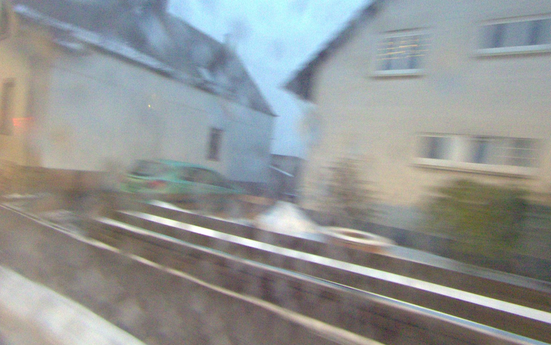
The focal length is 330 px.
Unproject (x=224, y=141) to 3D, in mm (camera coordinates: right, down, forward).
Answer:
(-2469, -1447, 15907)

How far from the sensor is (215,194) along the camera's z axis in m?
8.22

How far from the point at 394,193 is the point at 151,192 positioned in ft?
20.4

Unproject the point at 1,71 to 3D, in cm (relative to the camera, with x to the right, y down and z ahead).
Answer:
(-909, -323, 1092)

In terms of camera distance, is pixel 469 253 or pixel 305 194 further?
pixel 305 194

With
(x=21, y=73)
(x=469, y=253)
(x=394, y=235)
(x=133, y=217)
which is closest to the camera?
(x=469, y=253)

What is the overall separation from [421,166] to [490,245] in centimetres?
298

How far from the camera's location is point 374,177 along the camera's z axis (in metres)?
9.14

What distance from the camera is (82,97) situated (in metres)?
10.4

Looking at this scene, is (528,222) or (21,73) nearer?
(528,222)

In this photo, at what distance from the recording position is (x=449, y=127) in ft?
27.0

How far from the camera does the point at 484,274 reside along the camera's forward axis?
6.05 metres

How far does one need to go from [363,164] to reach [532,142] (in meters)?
3.86

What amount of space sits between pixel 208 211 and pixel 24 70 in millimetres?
7260

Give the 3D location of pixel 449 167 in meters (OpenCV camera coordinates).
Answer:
(4.34, -0.12, 8.15)

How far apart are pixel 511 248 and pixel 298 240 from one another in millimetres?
3692

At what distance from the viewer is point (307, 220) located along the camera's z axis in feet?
29.5

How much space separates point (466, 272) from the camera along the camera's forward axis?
5.99 meters

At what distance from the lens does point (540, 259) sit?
7052mm

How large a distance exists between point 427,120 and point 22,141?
1114 centimetres

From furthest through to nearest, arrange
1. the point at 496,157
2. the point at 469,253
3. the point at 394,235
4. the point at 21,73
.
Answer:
the point at 21,73, the point at 394,235, the point at 496,157, the point at 469,253

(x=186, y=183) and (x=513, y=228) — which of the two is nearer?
(x=513, y=228)

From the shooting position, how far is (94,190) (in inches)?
430
